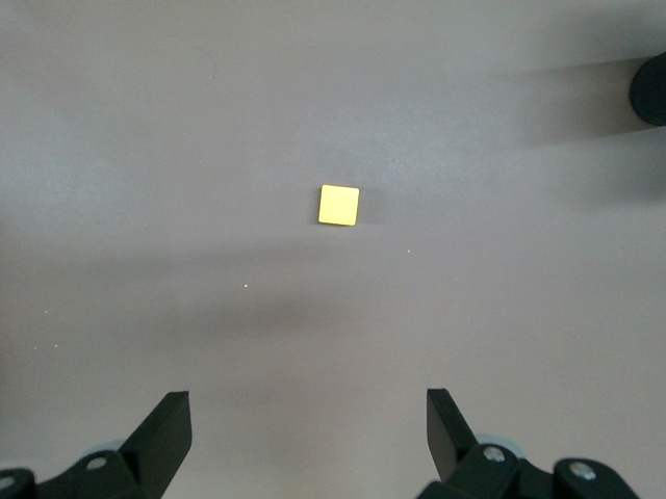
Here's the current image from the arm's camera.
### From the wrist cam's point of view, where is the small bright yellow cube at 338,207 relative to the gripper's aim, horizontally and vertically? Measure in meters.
Right 0.019 m / up 0.074 m.

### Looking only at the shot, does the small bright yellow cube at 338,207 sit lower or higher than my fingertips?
Higher.

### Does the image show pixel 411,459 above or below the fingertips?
Below.

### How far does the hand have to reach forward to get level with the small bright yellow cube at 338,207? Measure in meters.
0.390 m.

